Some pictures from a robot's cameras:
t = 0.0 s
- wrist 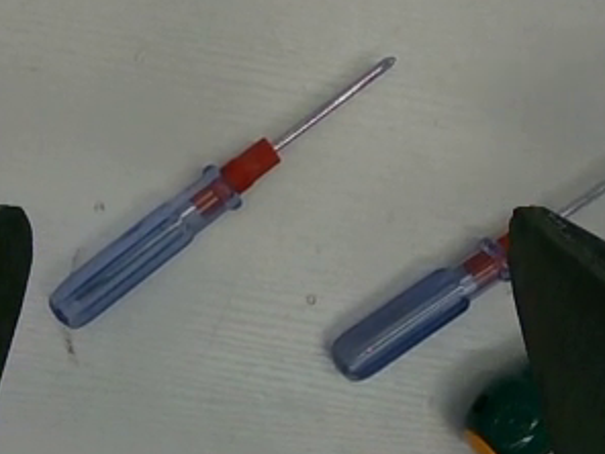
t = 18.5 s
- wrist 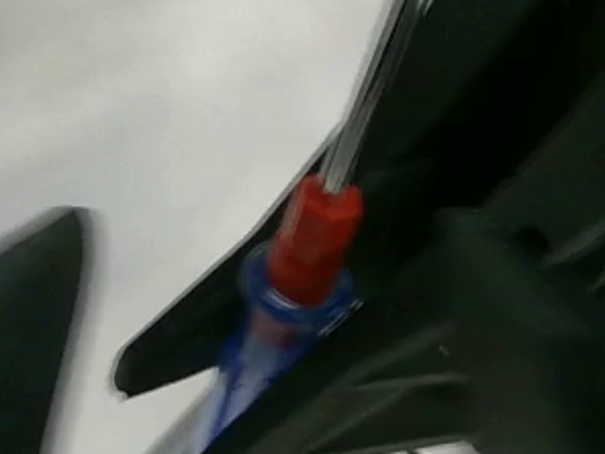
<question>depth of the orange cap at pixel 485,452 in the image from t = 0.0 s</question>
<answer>Approximately 0.320 m.</answer>
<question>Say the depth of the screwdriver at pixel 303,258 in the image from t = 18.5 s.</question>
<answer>Approximately 0.147 m.</answer>
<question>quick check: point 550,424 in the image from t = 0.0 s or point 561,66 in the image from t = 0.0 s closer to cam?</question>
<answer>Point 550,424 in the image from t = 0.0 s.</answer>
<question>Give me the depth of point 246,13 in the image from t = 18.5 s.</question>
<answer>Approximately 0.447 m.</answer>
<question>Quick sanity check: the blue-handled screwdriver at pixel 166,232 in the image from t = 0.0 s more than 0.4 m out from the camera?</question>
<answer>No.</answer>
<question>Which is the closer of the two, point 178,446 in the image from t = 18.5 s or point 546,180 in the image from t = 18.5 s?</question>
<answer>Point 546,180 in the image from t = 18.5 s.</answer>
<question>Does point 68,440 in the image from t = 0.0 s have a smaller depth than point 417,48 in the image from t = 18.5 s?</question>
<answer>No.</answer>
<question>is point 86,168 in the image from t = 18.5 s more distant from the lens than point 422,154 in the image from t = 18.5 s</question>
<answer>Yes.</answer>
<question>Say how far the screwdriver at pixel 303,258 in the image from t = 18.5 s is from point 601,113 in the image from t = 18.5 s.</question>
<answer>Approximately 0.061 m.</answer>
